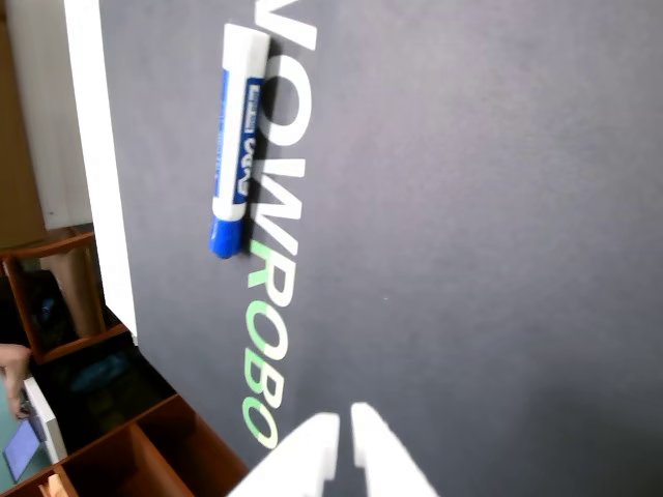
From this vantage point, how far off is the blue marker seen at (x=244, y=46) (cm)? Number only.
15

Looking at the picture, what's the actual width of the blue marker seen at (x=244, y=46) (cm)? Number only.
2

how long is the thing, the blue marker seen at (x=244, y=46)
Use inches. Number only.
4

